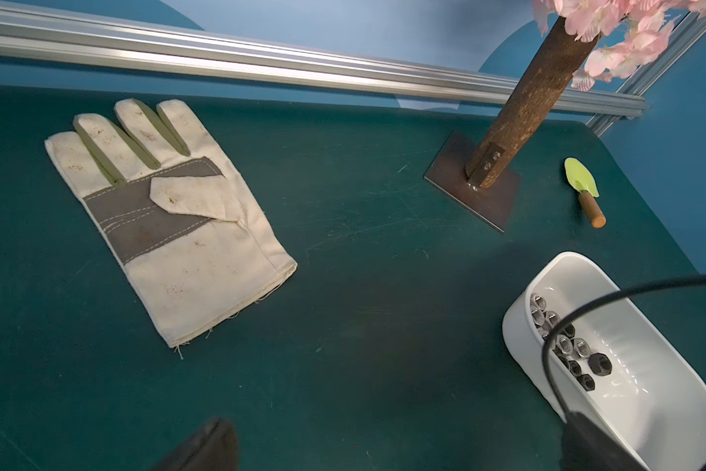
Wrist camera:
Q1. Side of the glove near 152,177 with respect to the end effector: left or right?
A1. left

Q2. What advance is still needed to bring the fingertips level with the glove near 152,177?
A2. 252mm

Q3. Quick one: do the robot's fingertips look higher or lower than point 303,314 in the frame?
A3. lower

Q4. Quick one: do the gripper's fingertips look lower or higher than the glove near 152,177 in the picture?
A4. lower

